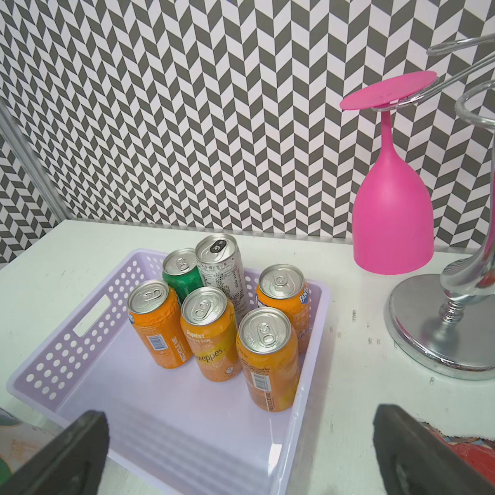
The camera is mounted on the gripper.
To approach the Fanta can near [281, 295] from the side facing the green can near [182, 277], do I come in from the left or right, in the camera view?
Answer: Left.
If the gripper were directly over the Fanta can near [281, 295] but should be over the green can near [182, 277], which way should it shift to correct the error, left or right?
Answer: Left.
